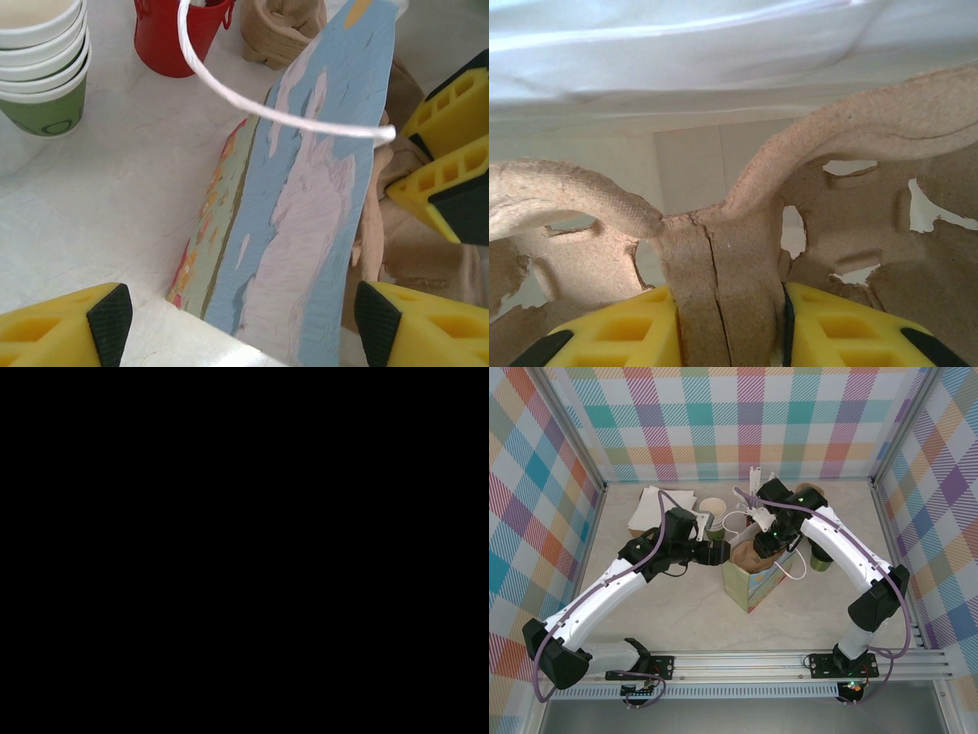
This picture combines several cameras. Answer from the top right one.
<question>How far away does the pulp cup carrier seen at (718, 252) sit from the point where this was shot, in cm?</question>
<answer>7.2 cm</answer>
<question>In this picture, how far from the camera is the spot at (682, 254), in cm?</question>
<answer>7.2 cm</answer>
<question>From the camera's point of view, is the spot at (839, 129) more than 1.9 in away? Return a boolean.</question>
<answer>true</answer>
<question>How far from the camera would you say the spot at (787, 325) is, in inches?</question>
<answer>3.0 in</answer>
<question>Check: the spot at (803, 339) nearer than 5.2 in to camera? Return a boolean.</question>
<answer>true</answer>
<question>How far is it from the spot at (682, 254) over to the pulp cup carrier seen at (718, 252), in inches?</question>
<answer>0.3 in</answer>
